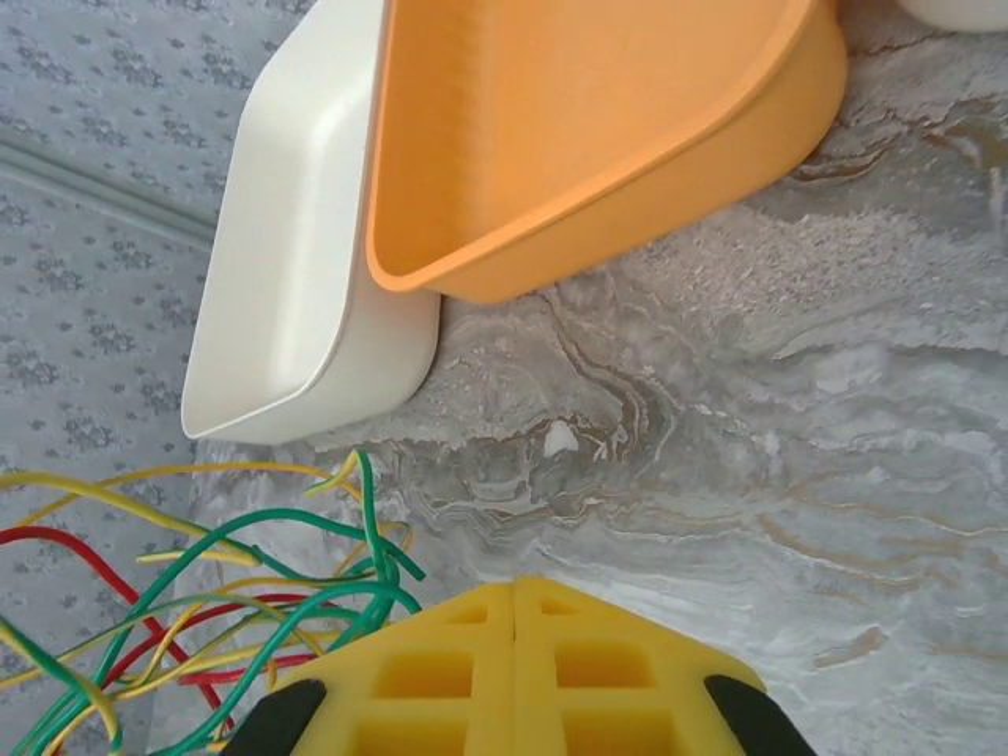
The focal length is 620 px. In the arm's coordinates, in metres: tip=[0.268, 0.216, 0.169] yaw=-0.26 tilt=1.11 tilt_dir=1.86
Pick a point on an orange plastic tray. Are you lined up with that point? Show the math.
Orange plastic tray: pixel (555, 133)
Going straight down, the gripper lands at: (872, 625)
Gap right in the picture: about -0.099 m
Gap up in the picture: about 0.270 m
Picture right, in the arm's axes = (cos(yaw), sin(yaw)) = (cos(-0.26), sin(-0.26)) = (0.966, -0.257)
Picture up, in the arm's axes = (-sin(yaw), cos(yaw)) = (0.257, 0.966)
Move = gap right * picture right + gap up * picture up = -0.099 * (0.966, -0.257) + 0.270 * (0.257, 0.966) = (-0.026, 0.286) m
Goal = tip + move = (0.268, 0.216) + (-0.026, 0.286) = (0.242, 0.502) m
Length of the move = sqrt((-0.026)^2 + 0.286^2) = 0.287 m
Lined up (within 0.02 m)? 0.287 >= 0.02, so no
